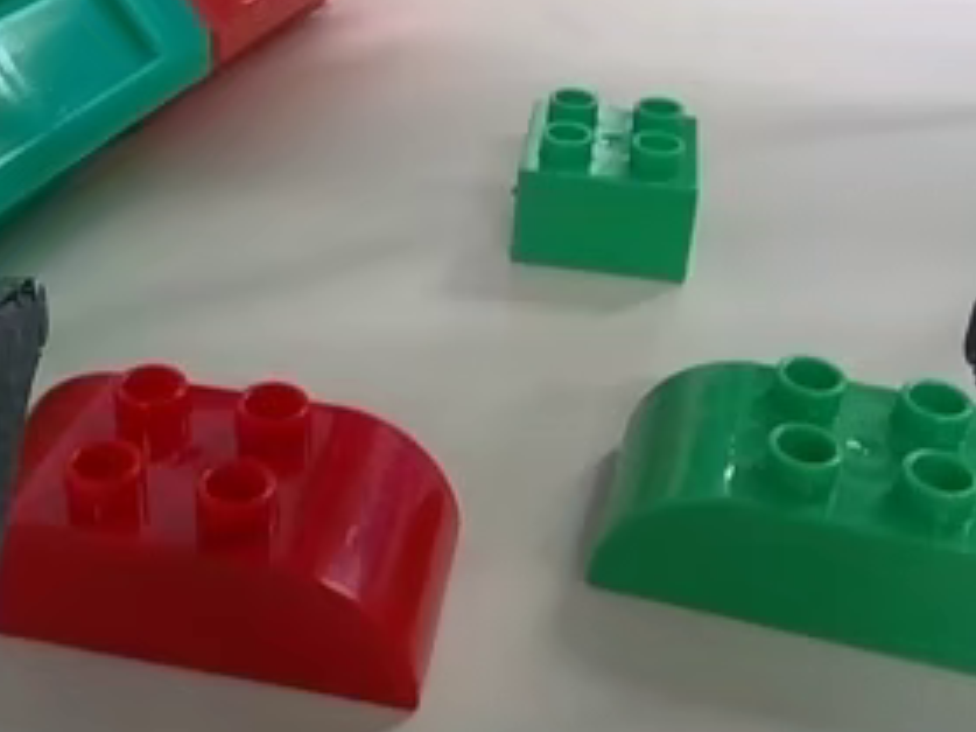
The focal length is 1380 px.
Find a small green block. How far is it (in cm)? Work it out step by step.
Location: (606, 176)
Opposite edges: (517, 172), (698, 194)
Apparent span = √((698 − 517)² + (194 − 172)²) = 182 px
True span ≈ 3.2 cm
Depth = focal length × true span / apparent span = 1380 × 3.2 / 182 = 24.3 cm
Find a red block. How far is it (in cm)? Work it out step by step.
Location: (257, 534)
Opposite edges: (205, 671), (258, 385)
Apparent span = √((258 − 205)² + (671 − 385)²) = 291 px
True span ≈ 3.5 cm
Depth = focal length × true span / apparent span = 1380 × 3.5 / 291 = 16.6 cm
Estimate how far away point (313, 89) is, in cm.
32.1
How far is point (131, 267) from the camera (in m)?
0.248
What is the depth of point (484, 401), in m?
0.215
